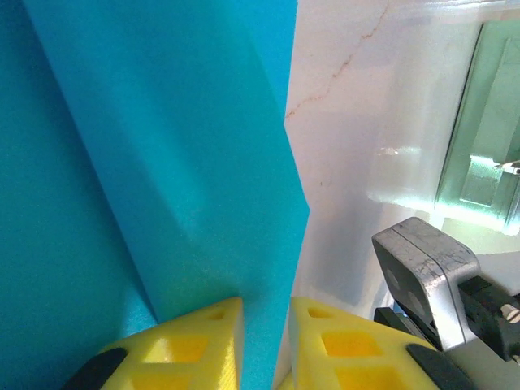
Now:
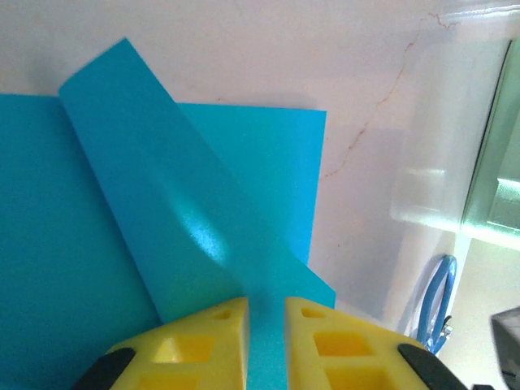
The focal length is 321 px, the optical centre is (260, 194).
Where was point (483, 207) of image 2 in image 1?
[455, 185]
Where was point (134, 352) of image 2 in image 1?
on the gripper
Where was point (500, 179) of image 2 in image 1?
[472, 157]
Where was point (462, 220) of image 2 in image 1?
[436, 199]
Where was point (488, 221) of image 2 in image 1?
[461, 198]
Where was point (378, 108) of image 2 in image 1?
[362, 47]
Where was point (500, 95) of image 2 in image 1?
[472, 76]
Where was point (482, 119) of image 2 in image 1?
[456, 99]
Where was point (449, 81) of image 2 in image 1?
[428, 45]
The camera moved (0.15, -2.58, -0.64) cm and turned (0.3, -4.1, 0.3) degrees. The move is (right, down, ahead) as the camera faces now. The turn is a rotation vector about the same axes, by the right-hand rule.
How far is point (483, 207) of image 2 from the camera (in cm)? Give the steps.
Same point in image 1: (455, 185)
Lens distortion: small
With the camera's turn undone = (455, 185) rotated by (-0.3, 4.1, -0.3) degrees = (488, 185)
Disparity in y = 185 - 207 = -22 px
Pixels from centre = 185 - 194 = -9 px
Depth = (focal length * move down - pixels from centre * move ahead) / disparity = (321 * (-2.58) - (-9) * (-0.64)) / (-22) = (-828.18 - 5.76) / (-22) = -833.94 / (-22) = 37.9 cm
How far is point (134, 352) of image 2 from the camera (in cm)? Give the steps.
Same point in image 1: it moves with the camera, so can't triangulate
Estimated depth: about 6.2 cm
